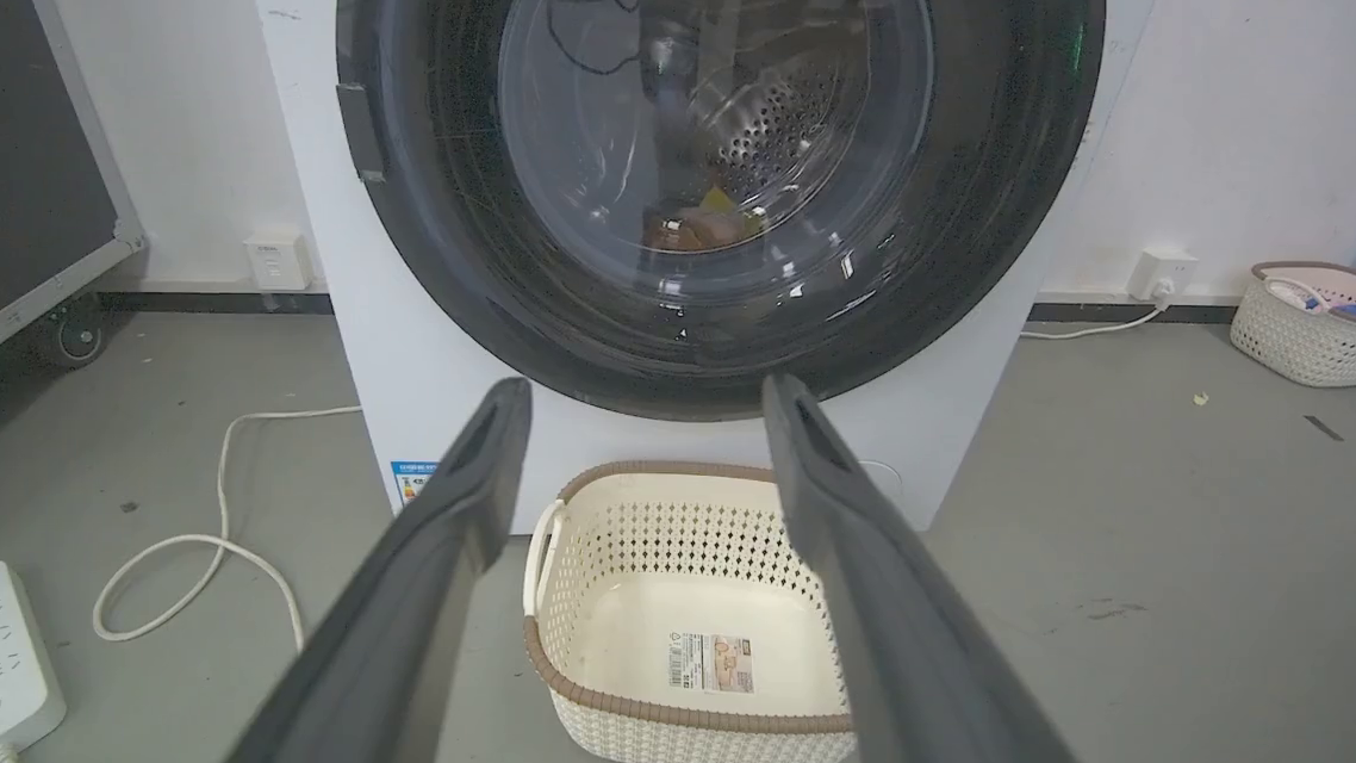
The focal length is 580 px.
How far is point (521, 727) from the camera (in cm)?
52.0
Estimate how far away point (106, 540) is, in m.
0.671
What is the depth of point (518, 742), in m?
0.510
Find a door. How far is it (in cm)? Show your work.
Location: (1005, 181)
Edge pixels: (366, 181), (1063, 181)
Size in pixels = 1063 − 366 = 697 px
Real size ≈ 48.7 cm
Depth = focal length × real size ÷ size in pixels = 580 × 48.7 ÷ 697 = 40.5 cm
